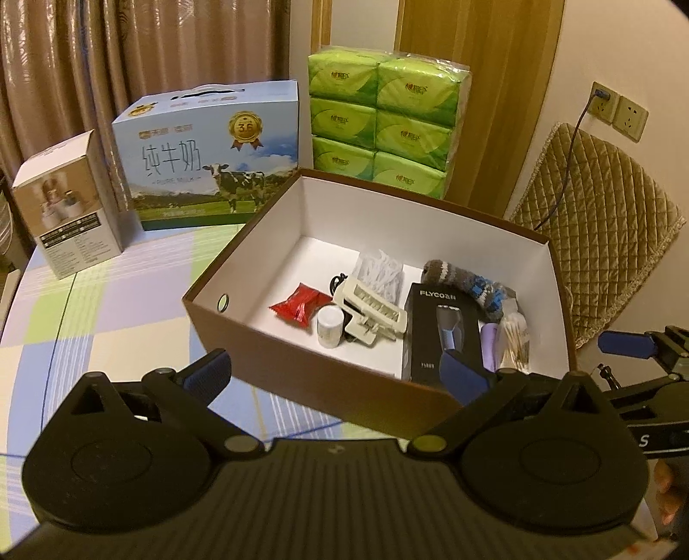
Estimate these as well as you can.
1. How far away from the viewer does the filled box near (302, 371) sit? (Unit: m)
0.25
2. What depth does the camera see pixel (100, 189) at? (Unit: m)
0.36
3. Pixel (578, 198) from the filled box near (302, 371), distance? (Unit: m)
0.78
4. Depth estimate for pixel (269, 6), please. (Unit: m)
0.90
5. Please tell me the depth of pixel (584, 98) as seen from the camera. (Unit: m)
0.55
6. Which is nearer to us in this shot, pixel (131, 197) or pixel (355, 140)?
pixel (131, 197)
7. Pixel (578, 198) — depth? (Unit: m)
0.62
